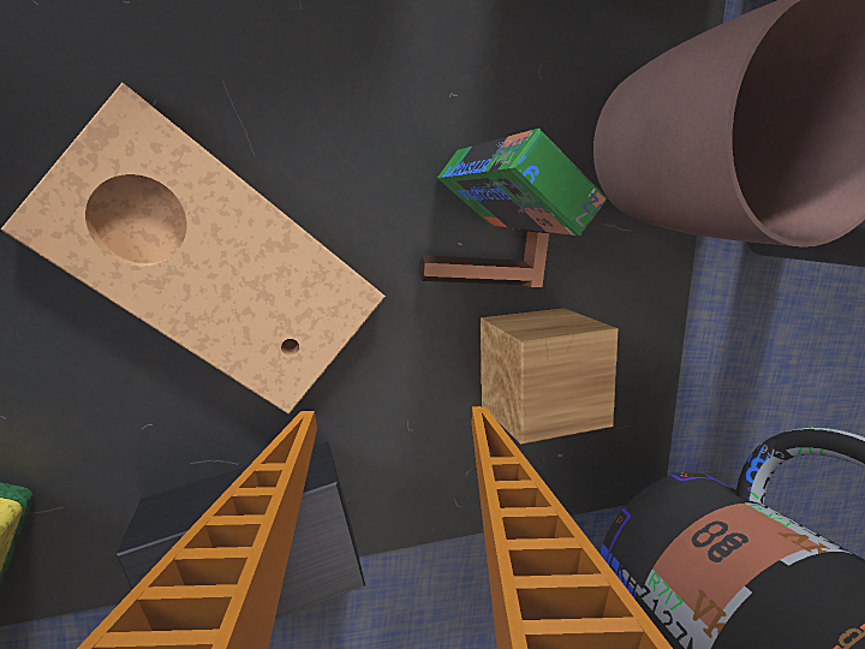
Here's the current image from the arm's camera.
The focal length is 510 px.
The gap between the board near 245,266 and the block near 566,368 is 0.037m.
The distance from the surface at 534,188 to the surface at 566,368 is 0.063m.
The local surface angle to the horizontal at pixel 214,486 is 90 degrees.
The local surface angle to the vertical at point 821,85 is 2 degrees.
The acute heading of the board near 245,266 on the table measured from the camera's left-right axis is 41 degrees.
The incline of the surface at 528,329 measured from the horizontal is 90 degrees.
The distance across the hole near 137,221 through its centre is 0.024m.
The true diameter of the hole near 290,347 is 0.005m.
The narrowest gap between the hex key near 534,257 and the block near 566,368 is 0.010m.
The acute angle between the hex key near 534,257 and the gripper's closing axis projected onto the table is 6 degrees.
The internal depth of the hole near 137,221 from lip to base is 0.006m.
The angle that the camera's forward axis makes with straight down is 22 degrees.
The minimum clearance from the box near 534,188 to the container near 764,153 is 0.030m.
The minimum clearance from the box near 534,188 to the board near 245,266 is 0.040m.
